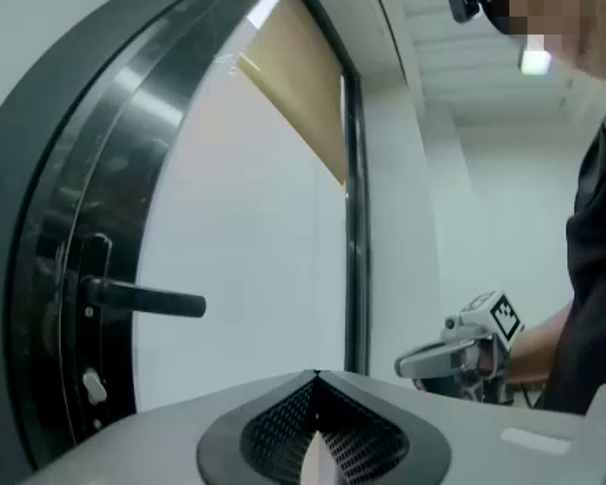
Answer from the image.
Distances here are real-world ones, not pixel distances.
the spot at (198, 162) / the spot at (142, 383) distance: 30.0 cm
the spot at (214, 167) / the spot at (239, 223) distance: 9.7 cm
the spot at (188, 353) / the spot at (289, 202) distance: 36.3 cm
distance camera to the spot at (289, 202): 48.1 cm
sensor-to-spot at (239, 223) distance: 34.9 cm
the spot at (203, 225) depth (from camera): 28.8 cm
